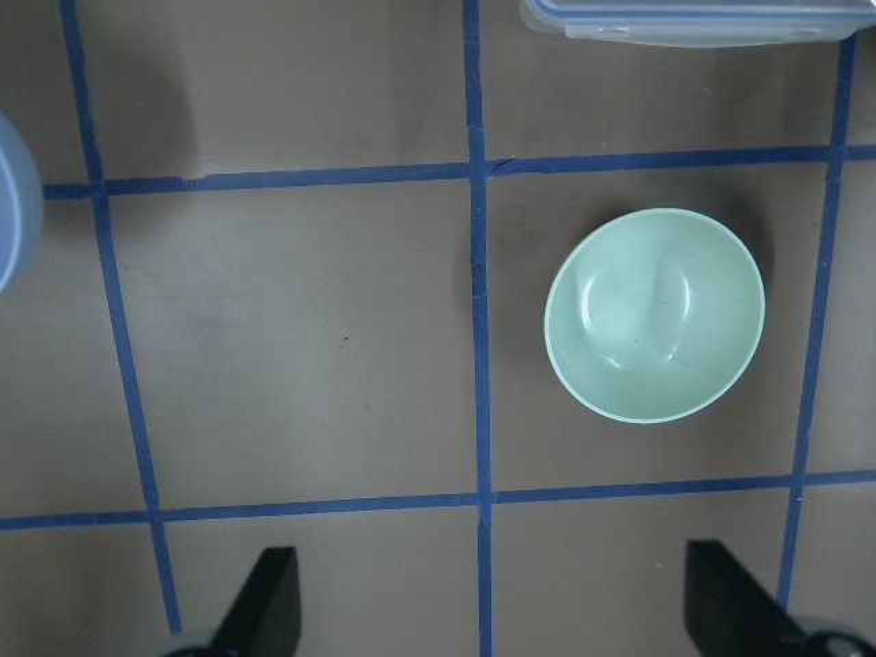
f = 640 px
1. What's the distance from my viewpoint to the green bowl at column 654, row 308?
~437 millimeters
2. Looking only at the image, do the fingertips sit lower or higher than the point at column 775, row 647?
higher
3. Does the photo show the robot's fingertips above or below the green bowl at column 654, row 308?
below
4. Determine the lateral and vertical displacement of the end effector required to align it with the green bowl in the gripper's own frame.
134 millimeters to the right, then 40 millimeters up
